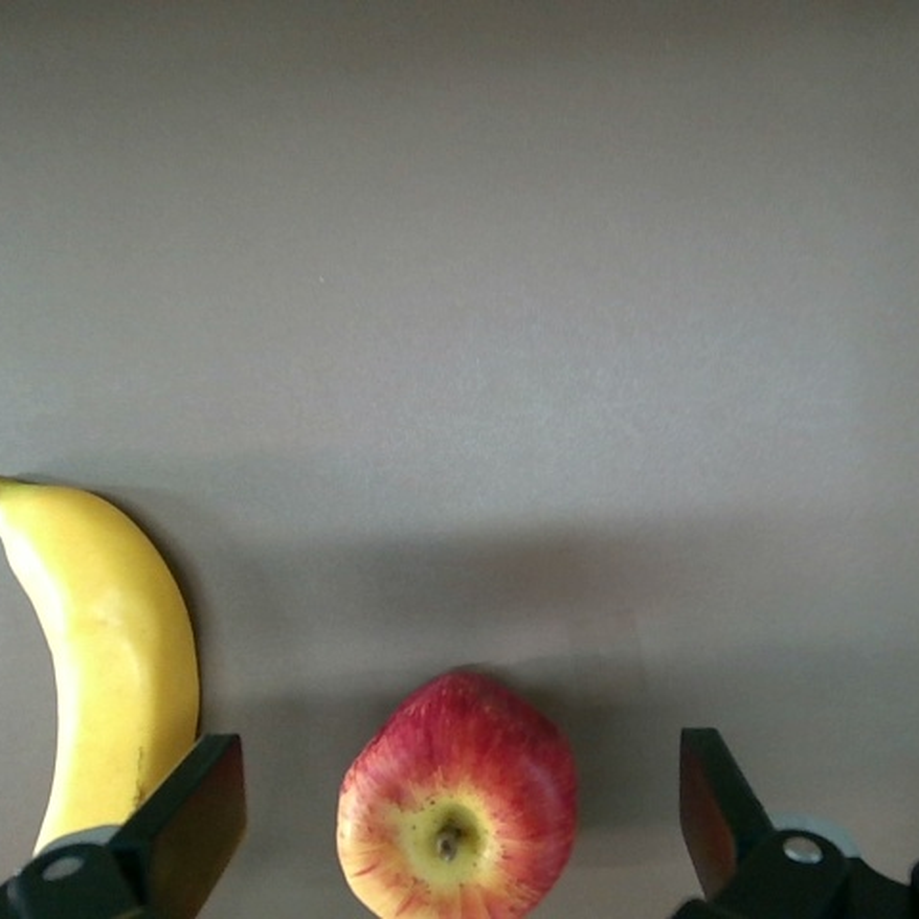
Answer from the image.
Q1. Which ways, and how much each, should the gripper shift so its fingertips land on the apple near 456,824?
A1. left 5 millimeters / down 38 millimeters / forward 34 millimeters

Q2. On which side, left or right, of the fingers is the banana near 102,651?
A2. left

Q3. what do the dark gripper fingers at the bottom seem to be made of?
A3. they look like they're made of black plastic.

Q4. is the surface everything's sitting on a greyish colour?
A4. yes, it's grey

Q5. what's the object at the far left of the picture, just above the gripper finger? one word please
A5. banana

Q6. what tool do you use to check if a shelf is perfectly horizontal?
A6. a spirit level

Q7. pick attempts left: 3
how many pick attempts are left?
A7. 3 attempts

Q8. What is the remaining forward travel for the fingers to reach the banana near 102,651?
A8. 62 millimeters

